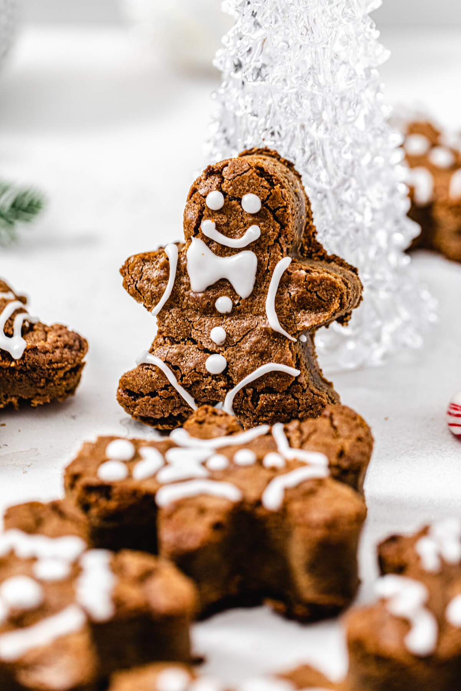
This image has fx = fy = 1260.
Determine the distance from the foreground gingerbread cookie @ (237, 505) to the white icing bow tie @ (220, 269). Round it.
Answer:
Approximately 9cm
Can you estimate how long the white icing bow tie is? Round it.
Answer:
Approximately 2cm
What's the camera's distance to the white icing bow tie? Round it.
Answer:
Approximately 38cm
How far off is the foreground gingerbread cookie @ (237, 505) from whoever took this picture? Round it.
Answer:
Approximately 33cm
